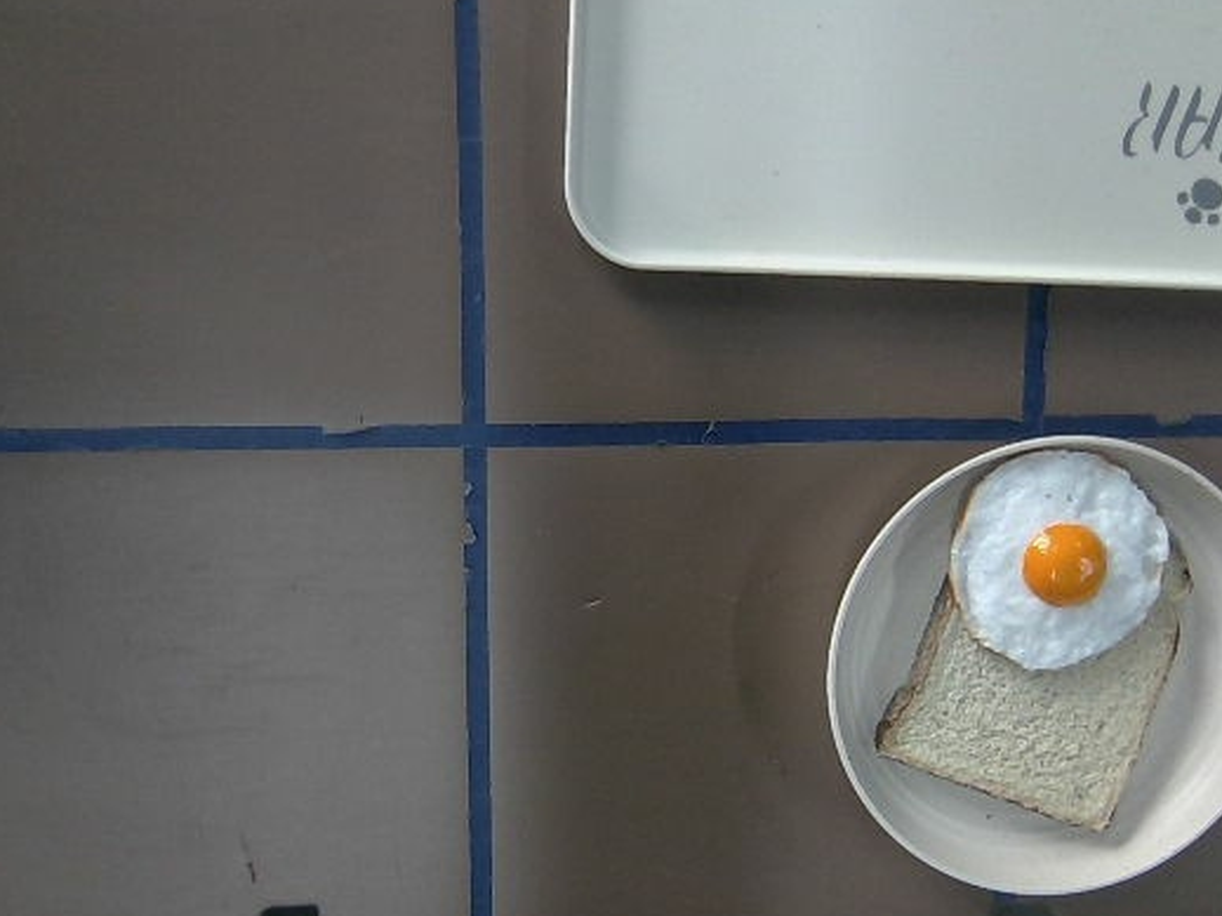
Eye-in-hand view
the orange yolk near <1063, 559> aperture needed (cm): 3.2
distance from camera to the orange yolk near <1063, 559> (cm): 44.1
